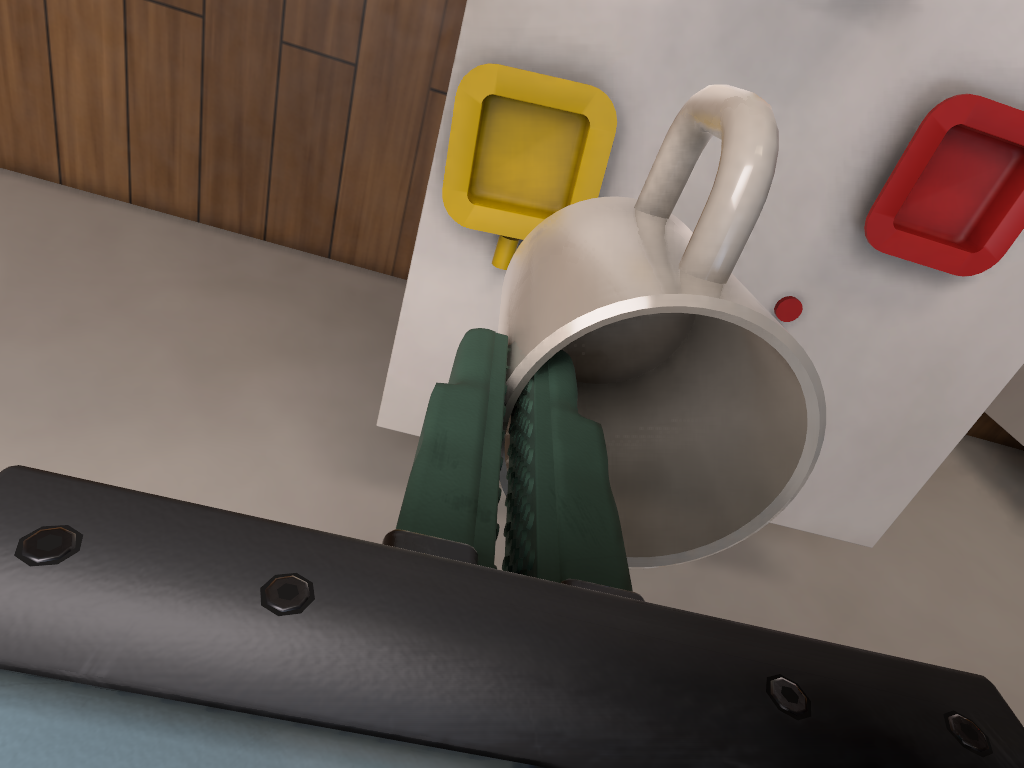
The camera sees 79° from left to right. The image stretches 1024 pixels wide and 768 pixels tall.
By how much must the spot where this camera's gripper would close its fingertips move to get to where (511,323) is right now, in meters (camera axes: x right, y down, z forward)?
(0.000, -0.012, 0.003)

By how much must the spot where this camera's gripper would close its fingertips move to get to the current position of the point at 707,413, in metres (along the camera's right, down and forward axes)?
(0.060, 0.012, 0.035)

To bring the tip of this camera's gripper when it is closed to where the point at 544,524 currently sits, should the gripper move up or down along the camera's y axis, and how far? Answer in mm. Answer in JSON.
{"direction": "down", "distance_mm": 24}

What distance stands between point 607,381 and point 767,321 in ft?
0.350

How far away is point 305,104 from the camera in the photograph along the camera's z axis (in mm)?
1197

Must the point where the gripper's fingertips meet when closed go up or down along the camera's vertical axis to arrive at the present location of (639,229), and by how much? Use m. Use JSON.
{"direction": "up", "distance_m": 0.038}

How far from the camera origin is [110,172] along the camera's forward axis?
4.175 feet

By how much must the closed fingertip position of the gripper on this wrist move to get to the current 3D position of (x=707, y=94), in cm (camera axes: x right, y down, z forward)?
(4.6, -6.5, -0.8)

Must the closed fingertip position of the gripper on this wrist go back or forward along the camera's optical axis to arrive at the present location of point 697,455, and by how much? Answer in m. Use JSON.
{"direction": "forward", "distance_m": 0.028}

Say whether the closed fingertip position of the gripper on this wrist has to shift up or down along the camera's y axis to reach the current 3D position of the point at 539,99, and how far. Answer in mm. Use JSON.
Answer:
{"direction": "up", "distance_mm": 213}

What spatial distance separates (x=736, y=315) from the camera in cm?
12.2

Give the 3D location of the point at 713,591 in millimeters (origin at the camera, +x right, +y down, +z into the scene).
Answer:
(267, 275, 819)

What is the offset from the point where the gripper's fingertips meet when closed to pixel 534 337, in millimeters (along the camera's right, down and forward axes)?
(5, -7, -21)

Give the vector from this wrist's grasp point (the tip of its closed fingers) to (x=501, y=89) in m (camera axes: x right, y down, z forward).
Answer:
(-0.007, -0.219, 0.314)

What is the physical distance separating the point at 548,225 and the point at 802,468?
0.330ft

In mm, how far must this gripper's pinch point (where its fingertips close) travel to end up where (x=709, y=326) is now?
84

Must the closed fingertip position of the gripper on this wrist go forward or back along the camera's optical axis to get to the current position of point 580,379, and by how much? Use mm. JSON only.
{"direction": "forward", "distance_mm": 76}

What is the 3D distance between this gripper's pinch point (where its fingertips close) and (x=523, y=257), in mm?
50

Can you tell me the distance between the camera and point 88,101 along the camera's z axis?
3.950 ft

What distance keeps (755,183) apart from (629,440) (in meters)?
0.097
